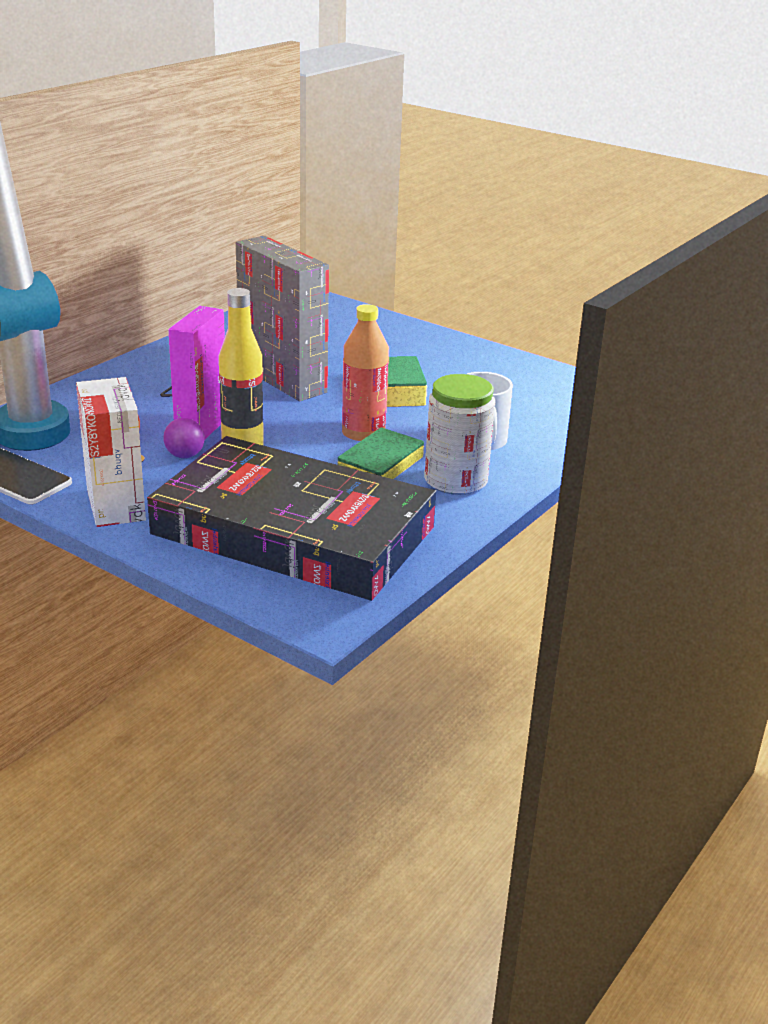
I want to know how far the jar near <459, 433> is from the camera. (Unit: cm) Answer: 159
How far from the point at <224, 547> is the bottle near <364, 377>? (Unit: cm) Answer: 37
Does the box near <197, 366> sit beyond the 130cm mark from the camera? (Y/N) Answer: Y.
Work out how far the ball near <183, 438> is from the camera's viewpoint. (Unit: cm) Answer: 167
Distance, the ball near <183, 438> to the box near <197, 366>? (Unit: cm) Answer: 10
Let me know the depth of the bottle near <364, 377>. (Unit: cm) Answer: 171
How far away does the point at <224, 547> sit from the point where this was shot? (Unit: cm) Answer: 148
